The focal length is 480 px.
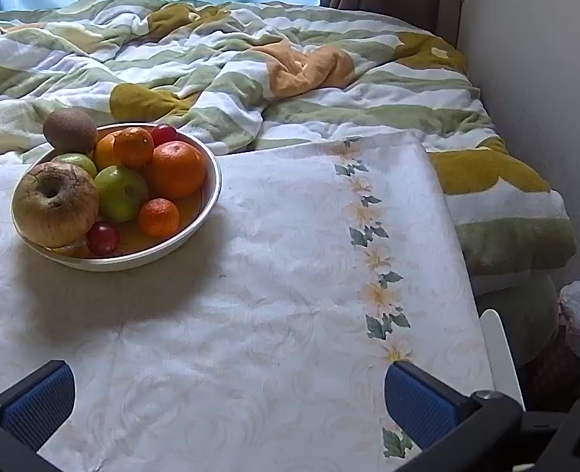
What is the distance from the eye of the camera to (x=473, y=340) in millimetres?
368

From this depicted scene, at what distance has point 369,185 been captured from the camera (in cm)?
50.7

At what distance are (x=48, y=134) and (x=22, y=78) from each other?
2.153 ft

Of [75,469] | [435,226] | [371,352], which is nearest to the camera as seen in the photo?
[75,469]

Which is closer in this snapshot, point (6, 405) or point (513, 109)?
point (6, 405)

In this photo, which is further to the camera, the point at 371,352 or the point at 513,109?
the point at 513,109

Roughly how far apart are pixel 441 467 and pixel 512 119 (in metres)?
1.233

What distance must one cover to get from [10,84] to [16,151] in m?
0.240

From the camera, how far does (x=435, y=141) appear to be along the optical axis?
2.930 ft

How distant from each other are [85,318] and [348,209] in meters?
0.263

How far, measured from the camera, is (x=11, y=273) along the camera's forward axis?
388 millimetres

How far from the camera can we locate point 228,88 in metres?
0.874

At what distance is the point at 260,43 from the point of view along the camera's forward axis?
1.077 meters

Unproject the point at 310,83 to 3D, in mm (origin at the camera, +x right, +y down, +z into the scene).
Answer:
(46, -314, 988)

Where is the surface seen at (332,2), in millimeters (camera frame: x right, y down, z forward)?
(154, -746, 1456)

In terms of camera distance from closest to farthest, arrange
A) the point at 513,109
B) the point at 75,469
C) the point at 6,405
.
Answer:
the point at 6,405 → the point at 75,469 → the point at 513,109

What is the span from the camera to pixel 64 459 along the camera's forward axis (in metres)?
0.284

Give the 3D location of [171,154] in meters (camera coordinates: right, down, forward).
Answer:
(-0.108, -0.076, 0.439)

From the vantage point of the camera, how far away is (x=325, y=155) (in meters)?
0.542

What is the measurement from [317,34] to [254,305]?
98.0cm

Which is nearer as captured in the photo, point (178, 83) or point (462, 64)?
point (178, 83)

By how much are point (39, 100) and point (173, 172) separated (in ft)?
1.934

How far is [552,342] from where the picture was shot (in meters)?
0.766
